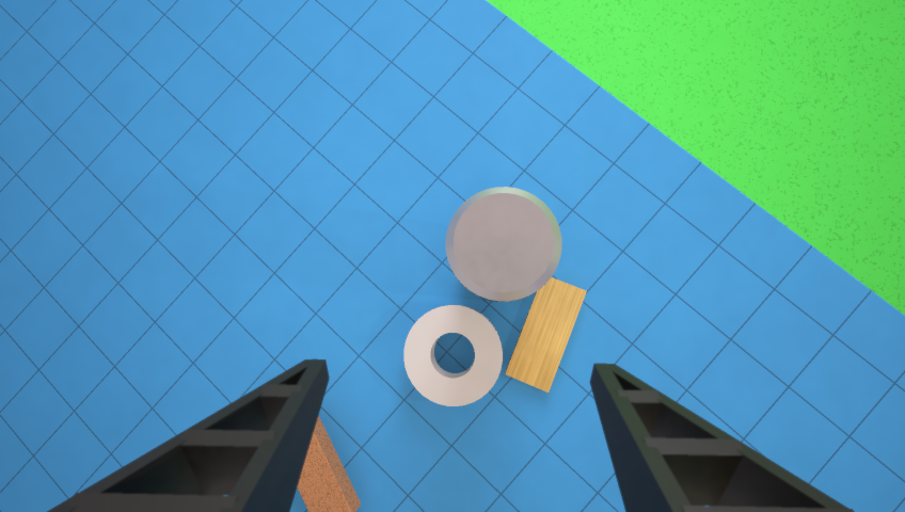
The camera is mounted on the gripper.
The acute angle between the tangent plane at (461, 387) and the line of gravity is 90°.
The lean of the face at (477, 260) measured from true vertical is 90°.
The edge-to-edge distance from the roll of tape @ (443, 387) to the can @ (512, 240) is 11 mm.
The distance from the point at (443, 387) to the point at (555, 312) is 98 mm.
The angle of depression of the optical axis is 82°.
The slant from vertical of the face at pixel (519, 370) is 90°.
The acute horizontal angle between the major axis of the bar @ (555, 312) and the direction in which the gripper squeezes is 69°.
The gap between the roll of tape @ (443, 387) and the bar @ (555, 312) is 5 mm.
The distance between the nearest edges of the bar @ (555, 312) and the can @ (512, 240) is 7 mm.
